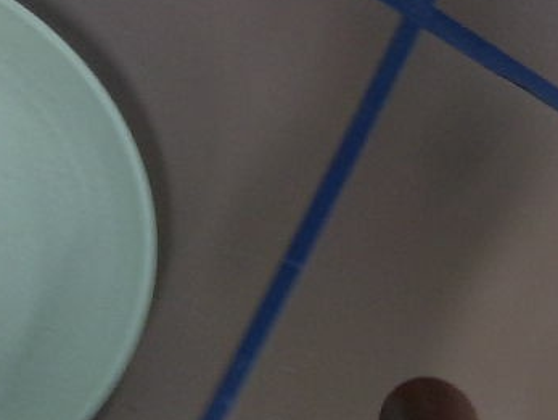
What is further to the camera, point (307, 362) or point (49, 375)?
point (307, 362)

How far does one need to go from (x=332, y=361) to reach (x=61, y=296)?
0.12 m

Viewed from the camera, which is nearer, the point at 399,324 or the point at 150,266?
the point at 150,266

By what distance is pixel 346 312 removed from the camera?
32.4 cm

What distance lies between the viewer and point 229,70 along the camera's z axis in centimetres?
29.4

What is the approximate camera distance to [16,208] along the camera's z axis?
28.3cm

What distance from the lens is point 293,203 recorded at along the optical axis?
31.0 cm

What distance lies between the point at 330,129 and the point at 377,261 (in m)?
0.06

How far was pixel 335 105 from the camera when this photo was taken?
0.31 meters

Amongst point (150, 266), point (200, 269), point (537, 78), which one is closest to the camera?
point (150, 266)

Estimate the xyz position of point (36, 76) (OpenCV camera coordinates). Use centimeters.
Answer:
(-8.3, -4.6, 27.0)

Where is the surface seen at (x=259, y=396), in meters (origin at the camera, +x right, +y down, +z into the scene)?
(-0.008, 0.080, 0.322)

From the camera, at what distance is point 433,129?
1.045 ft

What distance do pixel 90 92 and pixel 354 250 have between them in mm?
125

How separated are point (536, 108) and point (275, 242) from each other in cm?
13.3

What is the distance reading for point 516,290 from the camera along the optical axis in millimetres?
343

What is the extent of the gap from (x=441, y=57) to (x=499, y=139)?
4.7 cm

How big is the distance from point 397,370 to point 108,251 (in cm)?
14.0

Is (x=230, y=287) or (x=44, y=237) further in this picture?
(x=230, y=287)

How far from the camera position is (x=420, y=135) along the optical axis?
31.8 centimetres

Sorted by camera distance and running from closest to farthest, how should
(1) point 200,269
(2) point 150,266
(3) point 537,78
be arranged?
1. (2) point 150,266
2. (1) point 200,269
3. (3) point 537,78

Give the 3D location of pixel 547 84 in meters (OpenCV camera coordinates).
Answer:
(0.122, -0.057, 0.327)

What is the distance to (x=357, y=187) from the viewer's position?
31.5cm
